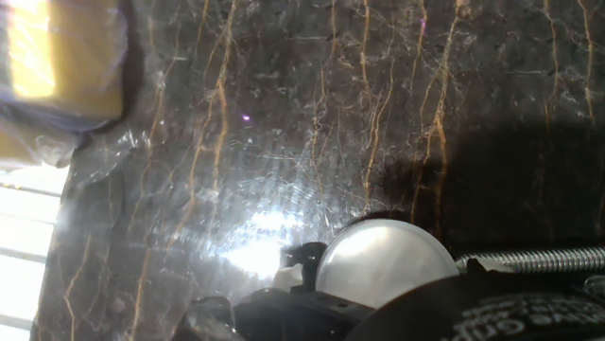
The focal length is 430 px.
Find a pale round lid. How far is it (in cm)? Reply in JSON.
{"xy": [385, 257], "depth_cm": 21.0}
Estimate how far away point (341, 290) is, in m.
0.210
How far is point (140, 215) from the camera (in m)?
0.283
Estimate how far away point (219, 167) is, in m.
0.284
